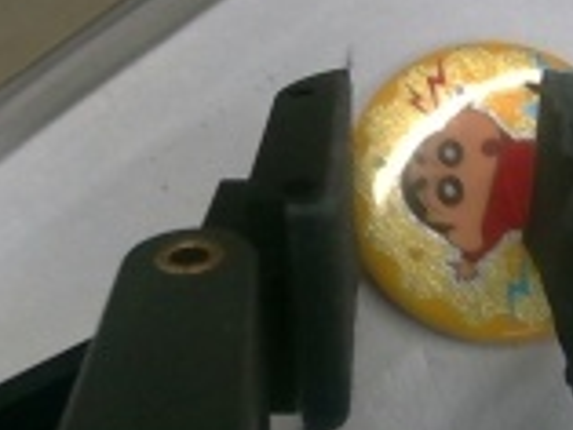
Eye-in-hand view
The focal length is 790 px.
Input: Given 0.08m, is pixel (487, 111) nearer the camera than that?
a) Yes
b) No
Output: b
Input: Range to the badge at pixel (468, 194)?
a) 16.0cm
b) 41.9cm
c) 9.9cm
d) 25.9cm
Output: c
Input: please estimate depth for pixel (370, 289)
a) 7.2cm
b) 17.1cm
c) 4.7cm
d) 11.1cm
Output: d
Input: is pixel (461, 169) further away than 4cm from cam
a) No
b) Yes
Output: b
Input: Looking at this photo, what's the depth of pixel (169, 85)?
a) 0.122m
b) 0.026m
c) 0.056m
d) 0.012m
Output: a
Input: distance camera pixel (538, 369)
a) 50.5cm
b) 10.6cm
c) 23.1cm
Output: b
